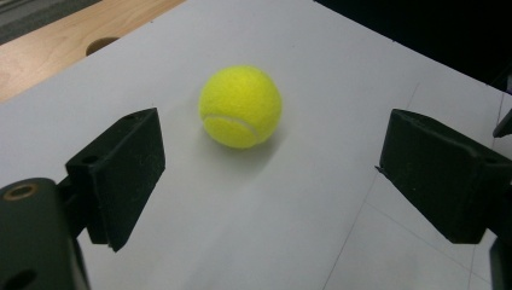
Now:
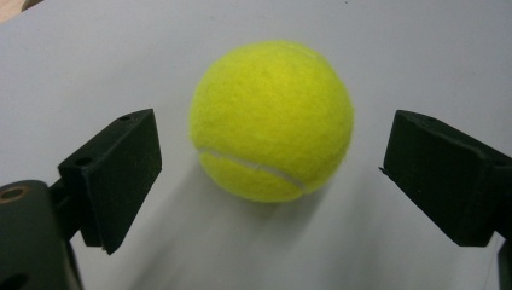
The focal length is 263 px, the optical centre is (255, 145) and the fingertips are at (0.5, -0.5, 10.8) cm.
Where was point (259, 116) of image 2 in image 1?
[232, 95]
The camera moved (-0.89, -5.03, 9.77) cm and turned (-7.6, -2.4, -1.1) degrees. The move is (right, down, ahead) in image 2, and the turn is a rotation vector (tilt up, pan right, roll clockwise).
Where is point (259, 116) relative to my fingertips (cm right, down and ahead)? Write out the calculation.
In image 1: (232, 95)
Lens distortion: small
Without the rotation = (232, 95) rotated by (7.6, 2.4, 1.1) degrees = (244, 58)
Disparity in y = 58 − 116 = -58 px
Pixels from centre = 58 − 145 = -87 px
Depth = (focal length × move down − pixels from centre × move ahead) / disparity = (263 × (-5.03) − (-87) × 9.77) / (-58) = (-1322.89 − (-849.99)) / (-58) = -472.9 / (-58) = 8.2 cm
Right of the camera = (x − centre x) × depth / focal length = (259 − 255) × 8.2 / 263 = 0.1 cm
Down from the camera = (y − centre y) × depth / focal length = (116 − 145) × 8.2 / 263 = -0.9 cm
From the fingertips = (right, down, depth) − fingertips = (0.1, -0.9, 8.2) − (0.5, -0.5, 10.8) = (-0.4, -0.4, -2.6) cm
Between the fingers? maybe
